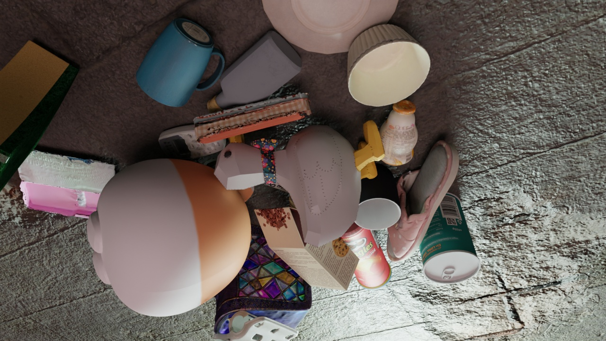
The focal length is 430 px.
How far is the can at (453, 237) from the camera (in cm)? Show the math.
Opposite edges: (445, 194), (473, 275)
True size parallel to the image plane ≈ 16.3 cm
Apparent size = √((473 − 445)² + (275 − 194)²) = 86 px
Depth = focal length × true size / apparent size = 430 × 16.3 / 86 = 81.5 cm
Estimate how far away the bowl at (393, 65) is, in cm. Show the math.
Opposite edges: (347, 65), (430, 65)
True size parallel to the image plane ≈ 11.7 cm
Apparent size = 430 − 347 = 83 px
Depth = focal length × true size / apparent size = 430 × 11.7 / 83 = 60.6 cm
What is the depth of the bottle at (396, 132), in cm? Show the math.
Opposite edges: (396, 103), (401, 165)
True size parallel to the image plane ≈ 10.2 cm
Apparent size = √((401 − 396)² + (165 − 103)²) = 62 px
Depth = focal length × true size / apparent size = 430 × 10.2 / 62 = 70.7 cm
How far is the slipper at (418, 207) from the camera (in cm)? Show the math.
Opposite edges: (447, 143), (388, 257)
True size parallel to the image plane ≈ 23.4 cm
Apparent size = √((447 − 388)² + (257 − 143)²) = 128 px
Depth = focal length × true size / apparent size = 430 × 23.4 / 128 = 78.6 cm
